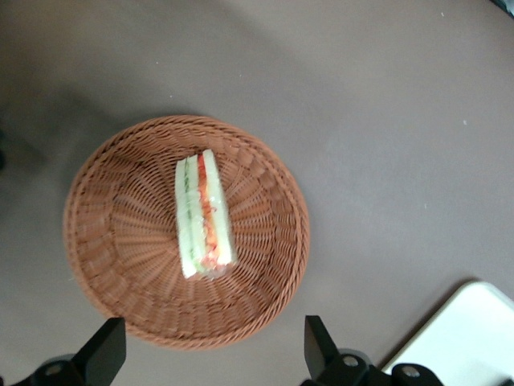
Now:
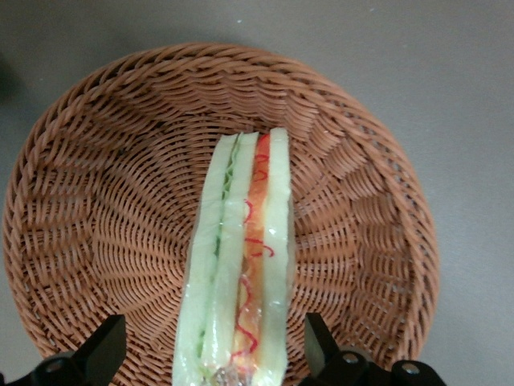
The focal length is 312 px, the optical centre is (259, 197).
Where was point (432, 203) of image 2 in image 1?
[304, 169]
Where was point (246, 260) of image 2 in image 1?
[204, 216]
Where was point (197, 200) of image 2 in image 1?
[172, 200]
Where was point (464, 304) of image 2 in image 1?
[339, 220]
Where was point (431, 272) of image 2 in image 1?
[299, 202]
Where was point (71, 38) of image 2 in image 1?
[74, 126]
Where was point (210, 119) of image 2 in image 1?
[168, 153]
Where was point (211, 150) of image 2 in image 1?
[174, 170]
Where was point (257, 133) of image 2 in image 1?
[196, 155]
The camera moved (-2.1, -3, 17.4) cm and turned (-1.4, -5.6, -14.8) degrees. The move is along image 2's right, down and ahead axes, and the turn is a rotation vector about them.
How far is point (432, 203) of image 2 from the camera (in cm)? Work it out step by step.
Same point in image 1: (304, 169)
Lens distortion: small
With the camera's turn undone = (304, 169) rotated by (1.4, 5.6, 14.8) degrees = (342, 177)
Parallax in x = 342 - 432 = -90 px
Pixels from centre = 342 - 259 = 83 px
Depth = (focal length × move right - pixels from centre × move ahead) / parallax = (312 × (-2.1) - 83 × 17.4) / (-90) = (-655.2 - 1444.2) / (-90) = -2099.4 / (-90) = 23.3 cm
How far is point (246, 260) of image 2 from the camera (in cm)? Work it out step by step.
Same point in image 1: (204, 216)
Lens distortion: small
With the camera's turn undone = (204, 216) rotated by (1.4, 5.6, 14.8) degrees = (233, 198)
Parallax in y = 198 - 260 = -62 px
Pixels from centre = 198 - 197 = 1 px
Depth = (focal length × move down - pixels from centre × move ahead) / parallax = (312 × (-3) - 1 × 17.4) / (-62) = (-936 - 17.4) / (-62) = -953.4 / (-62) = 15.4 cm
